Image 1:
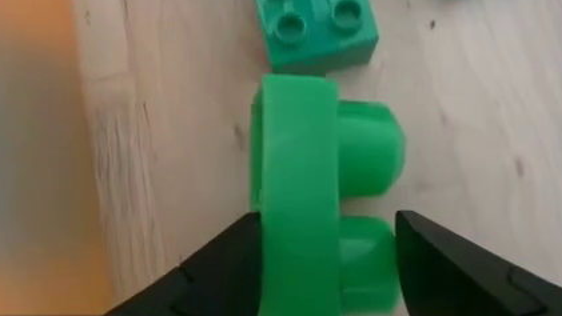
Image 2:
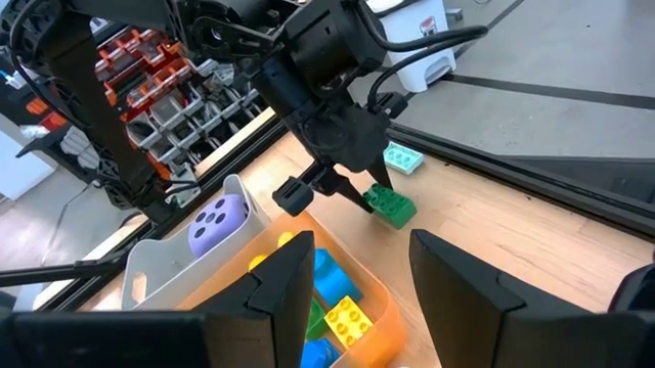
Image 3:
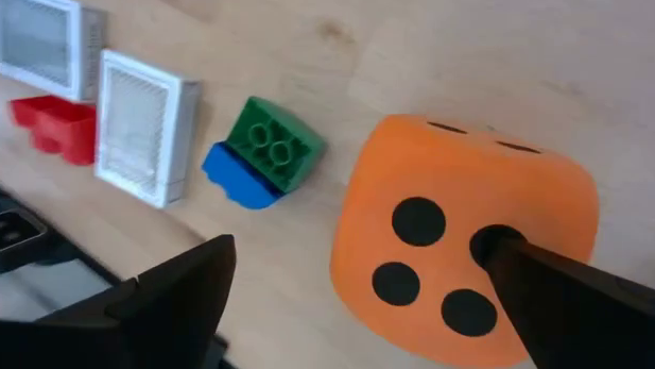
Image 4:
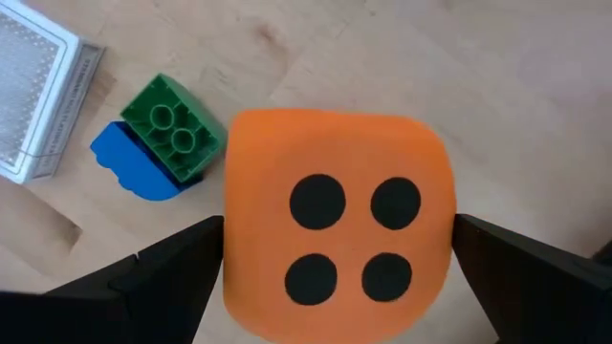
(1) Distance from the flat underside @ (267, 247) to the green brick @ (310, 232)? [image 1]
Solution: It comes to 1 centimeter.
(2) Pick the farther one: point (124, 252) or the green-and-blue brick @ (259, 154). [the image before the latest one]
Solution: I'd go with point (124, 252).
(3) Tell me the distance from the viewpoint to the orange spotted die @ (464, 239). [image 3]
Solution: It's roughly 11 centimeters from the lens.
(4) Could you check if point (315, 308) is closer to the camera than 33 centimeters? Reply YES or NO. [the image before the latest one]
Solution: YES
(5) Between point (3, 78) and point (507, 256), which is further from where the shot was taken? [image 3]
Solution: It would be point (3, 78).
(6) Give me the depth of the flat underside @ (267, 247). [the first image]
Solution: Looks like 9 centimeters.
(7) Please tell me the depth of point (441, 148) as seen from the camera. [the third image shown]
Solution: The depth is 11 centimeters.
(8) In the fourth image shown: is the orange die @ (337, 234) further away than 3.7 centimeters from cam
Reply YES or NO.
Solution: YES
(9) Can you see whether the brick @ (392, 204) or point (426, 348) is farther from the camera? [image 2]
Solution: I think the brick @ (392, 204).
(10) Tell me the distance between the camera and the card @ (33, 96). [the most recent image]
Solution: Roughly 16 centimeters from the viewpoint.
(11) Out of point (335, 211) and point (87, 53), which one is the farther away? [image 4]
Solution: I'd go with point (87, 53).
